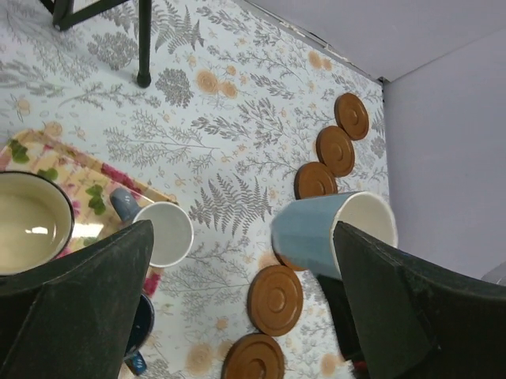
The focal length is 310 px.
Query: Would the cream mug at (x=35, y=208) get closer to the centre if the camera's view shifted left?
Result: yes
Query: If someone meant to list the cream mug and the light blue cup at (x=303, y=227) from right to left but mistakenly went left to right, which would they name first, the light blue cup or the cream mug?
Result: the cream mug
